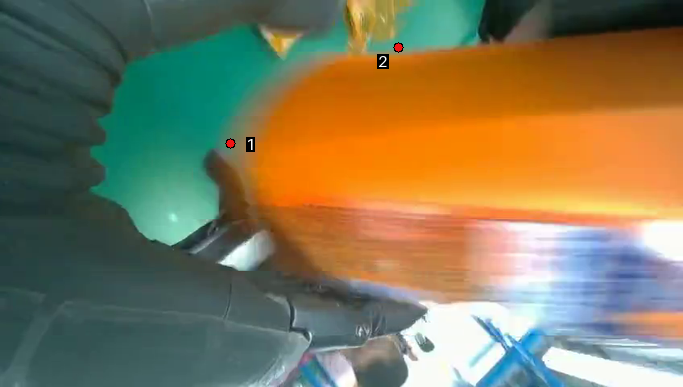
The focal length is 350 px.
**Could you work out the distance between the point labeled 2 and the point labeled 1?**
About 322 mm apart.

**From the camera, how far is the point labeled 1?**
It's roughly 470 mm from the lens.

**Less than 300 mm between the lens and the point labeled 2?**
no

